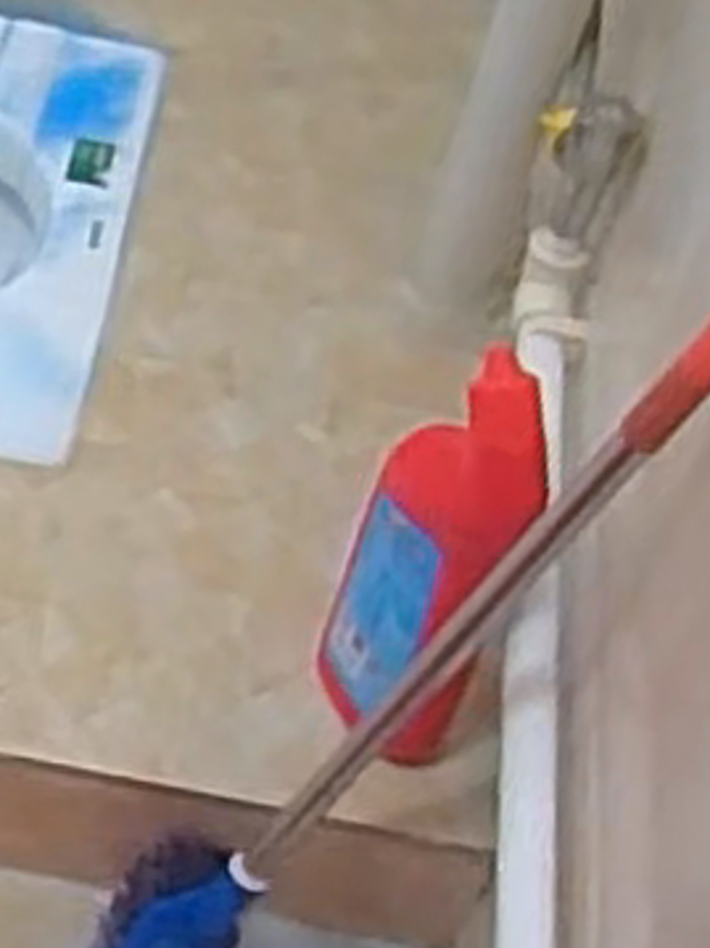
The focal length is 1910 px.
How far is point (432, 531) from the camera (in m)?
0.861
